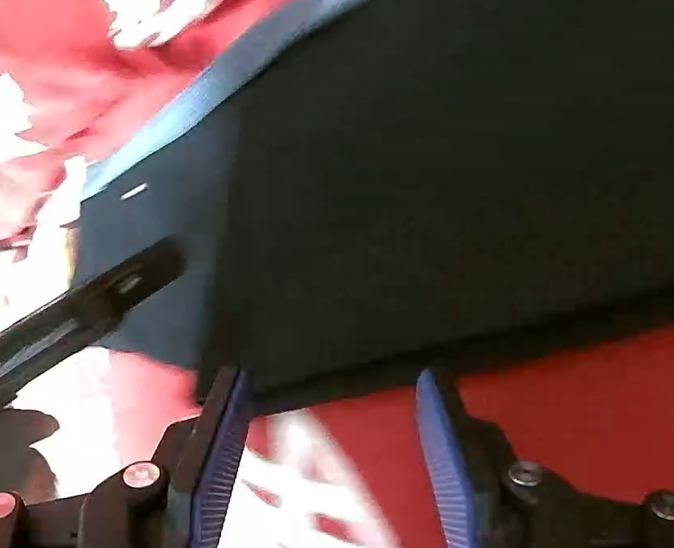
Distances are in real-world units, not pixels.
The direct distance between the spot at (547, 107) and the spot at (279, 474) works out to 20.7 cm.
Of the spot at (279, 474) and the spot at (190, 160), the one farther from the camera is the spot at (190, 160).
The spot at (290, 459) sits 23.3 cm from the camera.
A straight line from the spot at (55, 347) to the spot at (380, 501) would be 14.0 cm long.
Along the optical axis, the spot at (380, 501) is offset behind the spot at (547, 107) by 4.5 cm.
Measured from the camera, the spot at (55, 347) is 13.9 cm away.
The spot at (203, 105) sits 29.9 cm from the camera.
